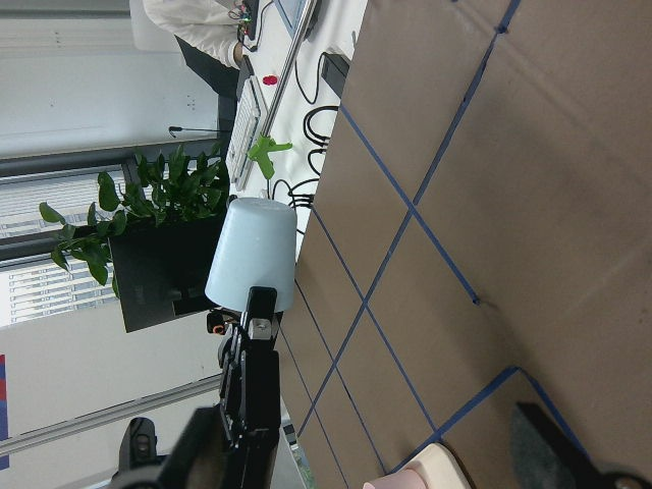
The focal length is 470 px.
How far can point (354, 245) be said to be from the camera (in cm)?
82.0

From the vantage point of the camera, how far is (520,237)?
0.489 m

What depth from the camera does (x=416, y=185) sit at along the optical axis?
2.073 feet

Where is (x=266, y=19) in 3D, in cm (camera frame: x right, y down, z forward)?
(-15.2, -55.3, 116.5)

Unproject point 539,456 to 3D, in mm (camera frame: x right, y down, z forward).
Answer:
(55, 56, 124)

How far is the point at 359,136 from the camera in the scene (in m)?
0.737

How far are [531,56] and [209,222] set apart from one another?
2.680 feet

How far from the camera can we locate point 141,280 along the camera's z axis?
3.822ft

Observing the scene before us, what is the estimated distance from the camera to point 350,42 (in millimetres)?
843

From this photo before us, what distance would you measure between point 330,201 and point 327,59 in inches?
10.42

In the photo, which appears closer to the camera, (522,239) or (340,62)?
(522,239)

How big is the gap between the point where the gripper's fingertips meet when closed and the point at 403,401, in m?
0.651

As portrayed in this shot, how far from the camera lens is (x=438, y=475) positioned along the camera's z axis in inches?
28.08

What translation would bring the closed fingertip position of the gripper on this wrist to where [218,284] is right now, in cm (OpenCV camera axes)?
(-11.1, -2.1, 26.9)

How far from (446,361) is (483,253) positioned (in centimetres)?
18.2

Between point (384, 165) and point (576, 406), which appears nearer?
point (576, 406)

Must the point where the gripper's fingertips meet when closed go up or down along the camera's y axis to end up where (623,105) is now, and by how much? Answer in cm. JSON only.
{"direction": "up", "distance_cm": 16.7}

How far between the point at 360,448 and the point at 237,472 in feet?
2.242

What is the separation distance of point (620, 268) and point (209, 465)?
389mm

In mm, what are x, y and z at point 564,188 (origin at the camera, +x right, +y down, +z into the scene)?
(216, -51, 432)

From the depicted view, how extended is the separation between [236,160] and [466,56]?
1.103 meters

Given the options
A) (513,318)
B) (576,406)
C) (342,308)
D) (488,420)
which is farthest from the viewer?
(342,308)

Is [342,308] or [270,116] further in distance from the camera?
[270,116]

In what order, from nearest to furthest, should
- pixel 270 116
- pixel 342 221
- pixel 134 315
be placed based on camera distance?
pixel 342 221
pixel 270 116
pixel 134 315

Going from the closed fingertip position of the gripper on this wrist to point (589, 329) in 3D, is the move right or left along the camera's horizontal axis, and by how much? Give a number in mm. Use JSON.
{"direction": "right", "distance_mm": 230}

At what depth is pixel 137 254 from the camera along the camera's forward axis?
1.074 metres

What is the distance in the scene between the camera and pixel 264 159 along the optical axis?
3.747ft
